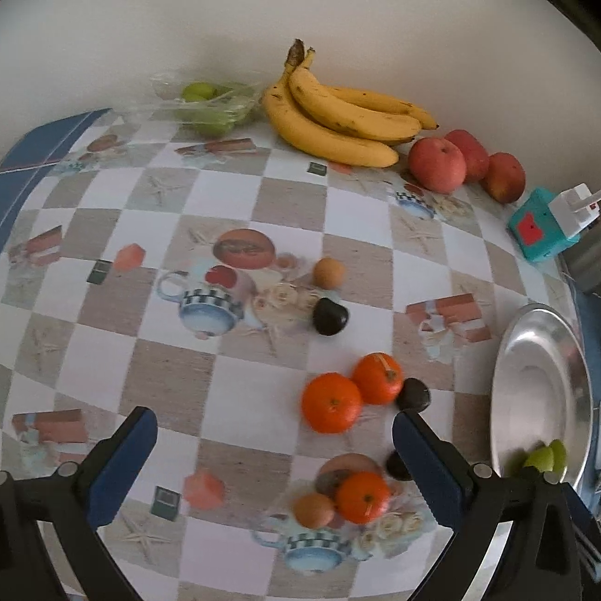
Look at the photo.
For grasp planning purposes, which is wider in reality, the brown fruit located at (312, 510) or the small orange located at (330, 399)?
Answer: The small orange
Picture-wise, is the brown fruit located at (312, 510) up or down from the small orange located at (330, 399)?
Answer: Down
